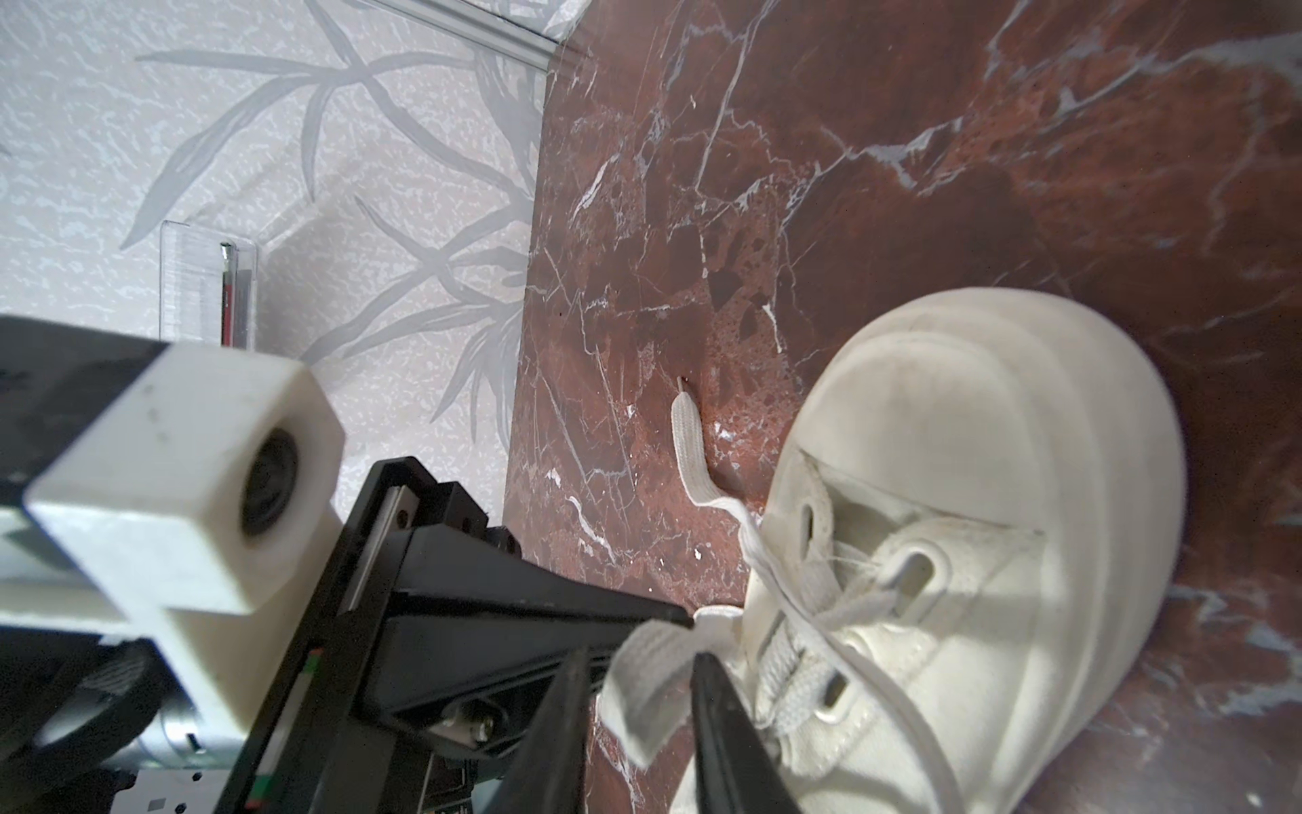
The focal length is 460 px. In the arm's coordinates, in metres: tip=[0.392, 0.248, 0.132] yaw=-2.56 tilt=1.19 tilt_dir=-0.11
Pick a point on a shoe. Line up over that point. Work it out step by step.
Shoe: pixel (960, 552)
Spot straight below the gripper: (815, 633)
Gap right in the image ≈ 0.029 m
Gap up in the image ≈ 0.020 m
Image right, in the arm's axes = (cos(yaw), sin(yaw)) = (cos(-2.56), sin(-2.56)) = (-0.836, -0.549)
Image up, in the arm's axes = (-sin(yaw), cos(yaw)) = (0.549, -0.836)
Move = gap right · image right + gap up · image up = 0.029 · (-0.836, -0.549) + 0.020 · (0.549, -0.836) = (-0.013, -0.033) m
New position = tip + move = (0.392, 0.248) + (-0.013, -0.033) = (0.379, 0.215) m
Distance to move = √((-0.013)² + (-0.033)²) = 0.035 m
Lined up before the move (within 0.02 m)? 0.035 ≥ 0.02, so no
